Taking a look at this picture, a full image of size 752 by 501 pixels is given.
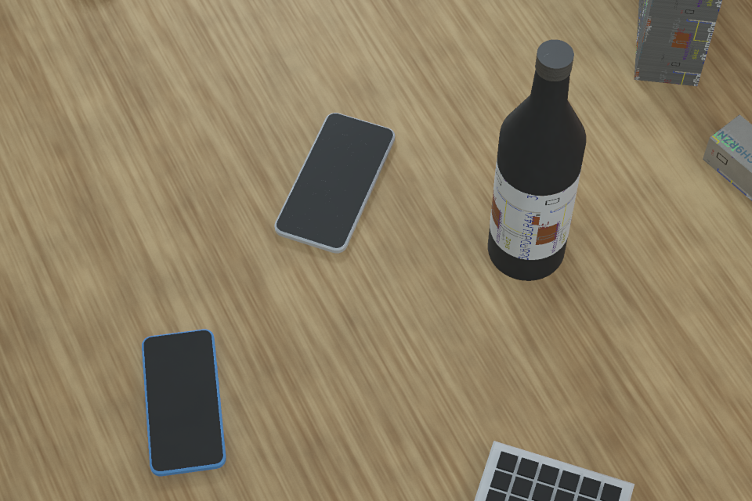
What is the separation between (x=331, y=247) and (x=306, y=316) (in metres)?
0.08

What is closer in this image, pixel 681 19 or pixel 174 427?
pixel 174 427

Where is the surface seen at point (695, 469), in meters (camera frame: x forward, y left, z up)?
(1.318, -0.287, -0.197)

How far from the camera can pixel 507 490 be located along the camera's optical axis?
129.5cm

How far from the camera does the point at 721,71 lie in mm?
1552

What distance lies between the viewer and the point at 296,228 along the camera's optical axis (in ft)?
4.74

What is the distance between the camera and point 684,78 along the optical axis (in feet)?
5.03

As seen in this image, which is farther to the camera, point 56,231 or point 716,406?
point 56,231

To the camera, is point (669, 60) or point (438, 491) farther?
point (669, 60)

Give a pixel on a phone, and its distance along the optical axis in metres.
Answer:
[182,403], 1.348 metres

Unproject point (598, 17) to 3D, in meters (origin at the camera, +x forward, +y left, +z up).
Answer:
(1.592, -0.241, 0.253)

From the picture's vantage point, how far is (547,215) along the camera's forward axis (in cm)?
132.2

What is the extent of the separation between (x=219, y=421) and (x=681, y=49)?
602mm

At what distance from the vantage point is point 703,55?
1.50 metres

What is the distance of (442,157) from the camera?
1.50 m

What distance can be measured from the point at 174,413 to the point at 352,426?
0.538 feet

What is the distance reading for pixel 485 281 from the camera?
4.664 ft

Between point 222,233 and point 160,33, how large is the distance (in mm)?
268
